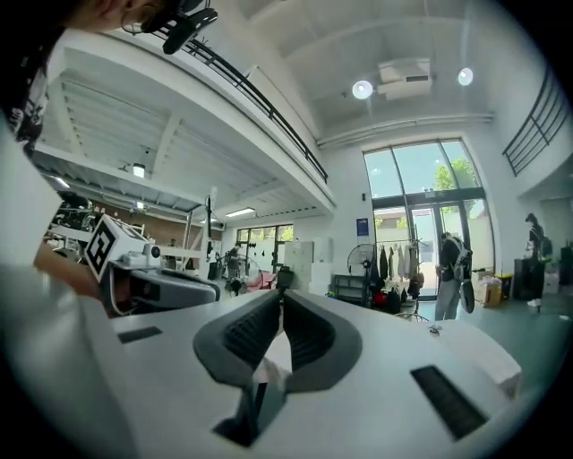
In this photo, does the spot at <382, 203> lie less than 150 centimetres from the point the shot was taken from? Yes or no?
no

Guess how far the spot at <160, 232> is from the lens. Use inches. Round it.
~185 inches

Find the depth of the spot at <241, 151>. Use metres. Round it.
~1.55 metres

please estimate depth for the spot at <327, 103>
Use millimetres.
~3355 millimetres

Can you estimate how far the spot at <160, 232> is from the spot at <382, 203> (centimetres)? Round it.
~840 centimetres

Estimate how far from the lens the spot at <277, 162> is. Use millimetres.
~1739 millimetres

